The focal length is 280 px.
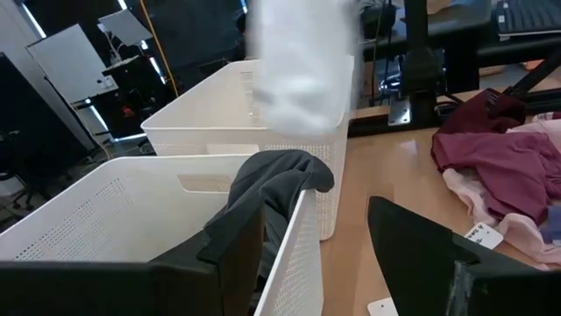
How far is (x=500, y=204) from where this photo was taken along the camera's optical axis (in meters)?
0.398

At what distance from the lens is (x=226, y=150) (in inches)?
15.42

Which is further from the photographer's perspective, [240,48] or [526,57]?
[240,48]

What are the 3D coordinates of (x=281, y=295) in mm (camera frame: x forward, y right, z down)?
(180, -1, 85)

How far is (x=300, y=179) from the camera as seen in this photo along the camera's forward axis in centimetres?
25.3

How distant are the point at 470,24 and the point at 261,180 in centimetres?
88.2

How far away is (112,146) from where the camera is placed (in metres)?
3.763

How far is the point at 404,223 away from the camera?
0.079 metres

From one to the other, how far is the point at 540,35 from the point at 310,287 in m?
0.927

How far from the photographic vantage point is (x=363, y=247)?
1.438 feet

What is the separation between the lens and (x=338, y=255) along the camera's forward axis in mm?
438

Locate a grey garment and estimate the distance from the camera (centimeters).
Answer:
(273, 183), 25.9 centimeters

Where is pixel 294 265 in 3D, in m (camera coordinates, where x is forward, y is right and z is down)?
(0.210, 0.008, 0.077)

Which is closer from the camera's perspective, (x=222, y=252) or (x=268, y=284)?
(x=222, y=252)

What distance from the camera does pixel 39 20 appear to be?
142.30 inches

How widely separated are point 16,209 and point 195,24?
279.9cm

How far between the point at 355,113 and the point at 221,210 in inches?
23.41

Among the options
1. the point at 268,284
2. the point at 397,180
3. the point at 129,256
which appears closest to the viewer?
the point at 268,284
